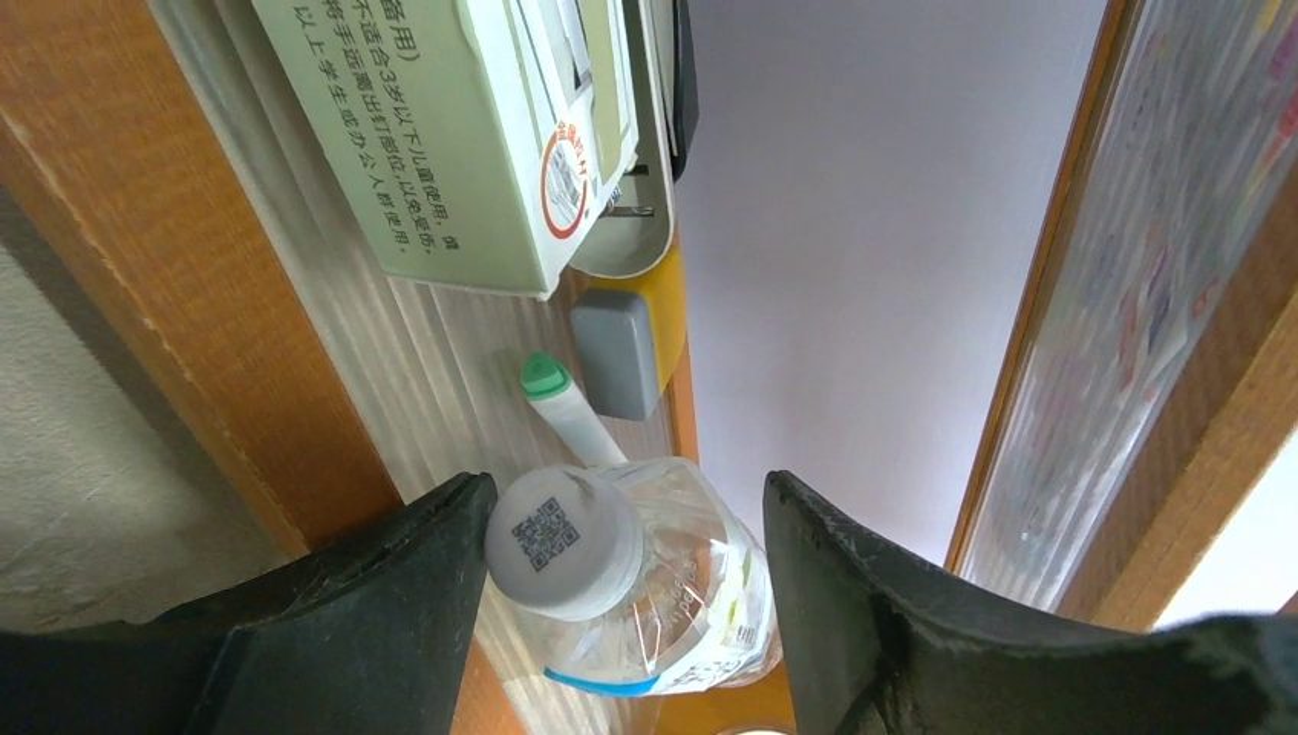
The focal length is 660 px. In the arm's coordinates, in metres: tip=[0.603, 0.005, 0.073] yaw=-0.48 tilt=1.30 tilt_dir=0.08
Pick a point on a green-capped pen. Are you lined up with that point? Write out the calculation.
Green-capped pen: pixel (559, 400)
Spot straight below the gripper: (625, 480)
Gap right in the picture ≈ 0.023 m (measured in the arm's xy plane; from this camera angle, the point appears left of the landing spot)
Gap up in the picture ≈ 0.008 m
Picture right, in the arm's axes = (cos(yaw), sin(yaw)) = (cos(-0.48), sin(-0.48)) = (0.887, -0.462)
Picture up, in the arm's axes = (-sin(yaw), cos(yaw)) = (0.462, 0.887)
Move = gap right × picture right + gap up × picture up = 0.023 × (0.887, -0.462) + 0.008 × (0.462, 0.887) = (0.024, -0.004) m
Target = tip + move = (0.603, 0.005) + (0.024, -0.004) = (0.627, 0.001) m
Distance to move = √(0.024² + (-0.004)²) = 0.024 m
Lined up (within 0.02 m)? 0.024 ≥ 0.02, so no
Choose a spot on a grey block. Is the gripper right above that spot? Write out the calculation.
Grey block: pixel (617, 352)
Spot straight below the gripper: (625, 480)
Gap right in the picture ≈ 0.050 m
Gap up in the picture ≈ 0.015 m
Picture right, in the arm's axes = (cos(yaw), sin(yaw)) = (cos(-0.48), sin(-0.48)) = (0.887, -0.462)
Picture up, in the arm's axes = (-sin(yaw), cos(yaw)) = (0.462, 0.887)
Move = gap right × picture right + gap up × picture up = 0.050 × (0.887, -0.462) + 0.015 × (0.462, 0.887) = (0.051, -0.010) m
Target = tip + move = (0.603, 0.005) + (0.051, -0.010) = (0.654, -0.005) m
Distance to move = √(0.051² + (-0.010)²) = 0.052 m
Lined up (within 0.02 m)? 0.052 ≥ 0.02, so no
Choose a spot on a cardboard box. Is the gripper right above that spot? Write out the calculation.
Cardboard box: pixel (444, 138)
Spot straight below the gripper: (625, 480)
Gap right in the picture ≈ -0.045 m
Gap up in the picture ≈ 0.071 m
Picture right, in the arm's axes = (cos(yaw), sin(yaw)) = (cos(-0.48), sin(-0.48)) = (0.887, -0.462)
Picture up, in the arm's axes = (-sin(yaw), cos(yaw)) = (0.462, 0.887)
Move = gap right × picture right + gap up × picture up = -0.045 × (0.887, -0.462) + 0.071 × (0.462, 0.887) = (-0.007, 0.084) m
Target = tip + move = (0.603, 0.005) + (-0.007, 0.084) = (0.596, 0.089) m
Distance to move = √((-0.007)² + 0.084²) = 0.084 m
Lined up (within 0.02 m)? 0.084 ≥ 0.02, so no
